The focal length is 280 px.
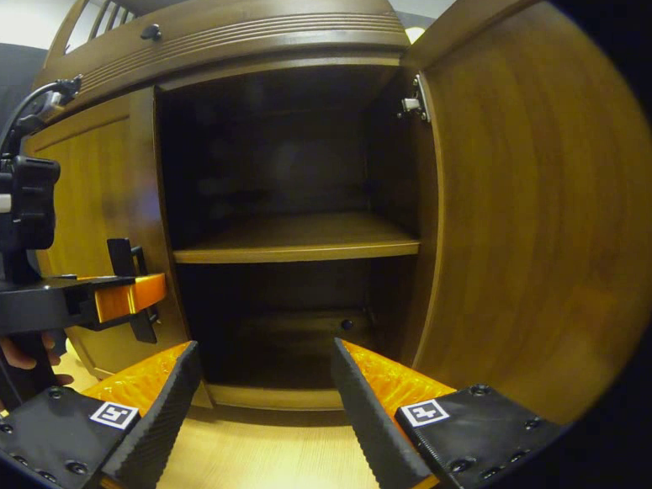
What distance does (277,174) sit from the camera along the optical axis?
563 millimetres

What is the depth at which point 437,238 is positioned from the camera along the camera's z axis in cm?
23.7

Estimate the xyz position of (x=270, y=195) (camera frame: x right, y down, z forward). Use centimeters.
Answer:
(-12.0, -12.3, 57.4)

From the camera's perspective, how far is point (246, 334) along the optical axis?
54.8 centimetres

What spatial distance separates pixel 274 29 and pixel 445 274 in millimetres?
322

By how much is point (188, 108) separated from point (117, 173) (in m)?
0.155

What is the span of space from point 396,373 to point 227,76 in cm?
31.2

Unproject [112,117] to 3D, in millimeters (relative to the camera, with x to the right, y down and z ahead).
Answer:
(-232, -166, 198)

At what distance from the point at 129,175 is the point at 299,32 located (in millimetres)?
255

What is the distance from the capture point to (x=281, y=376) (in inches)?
16.42

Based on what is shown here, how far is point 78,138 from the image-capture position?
0.644 feet

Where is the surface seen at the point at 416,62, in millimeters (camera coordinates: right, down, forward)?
(100, -188, 189)

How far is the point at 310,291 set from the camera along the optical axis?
2.111ft

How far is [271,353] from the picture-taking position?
0.485 m

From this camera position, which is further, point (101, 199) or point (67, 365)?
point (67, 365)

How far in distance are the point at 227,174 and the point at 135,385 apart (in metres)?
0.548

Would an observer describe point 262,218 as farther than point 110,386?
Yes

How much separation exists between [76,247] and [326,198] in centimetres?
49.5

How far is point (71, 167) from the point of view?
0.206 meters

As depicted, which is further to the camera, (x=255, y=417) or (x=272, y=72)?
(x=255, y=417)

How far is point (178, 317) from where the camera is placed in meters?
0.276

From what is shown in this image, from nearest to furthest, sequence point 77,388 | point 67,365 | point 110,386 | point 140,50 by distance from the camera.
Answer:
point 110,386
point 140,50
point 77,388
point 67,365

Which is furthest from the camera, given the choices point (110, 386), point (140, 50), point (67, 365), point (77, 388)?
point (67, 365)
